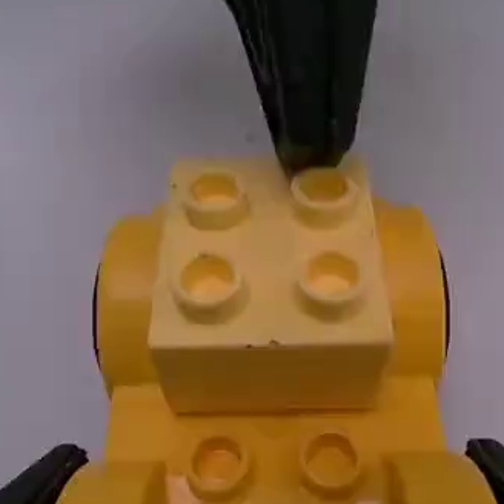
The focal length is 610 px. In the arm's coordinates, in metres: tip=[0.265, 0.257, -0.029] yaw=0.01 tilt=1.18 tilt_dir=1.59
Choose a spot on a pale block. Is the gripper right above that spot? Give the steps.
Pale block: pixel (271, 329)
Going straight down, the gripper lands at: (281, 478)
Offset right in the image ≈ -0.001 m
Offset up in the image ≈ 0.009 m
Image right, in the arm's axes = (cos(yaw), sin(yaw)) = (cos(0.01), sin(0.01)) = (1.000, 0.010)
Image up, in the arm's axes = (-sin(yaw), cos(yaw)) = (-0.010, 1.000)
Move = offset right × image right + offset up × image up = -0.001 × (1.000, 0.010) + 0.009 × (-0.010, 1.000) = (-0.001, 0.009) m
Goal = tip + move = (0.265, 0.257) + (-0.001, 0.009) = (0.264, 0.266) m
Distance to move = √((-0.001)² + 0.009²) = 0.009 m
Lined up (within 0.02 m)? 0.009 < 0.02, so yes
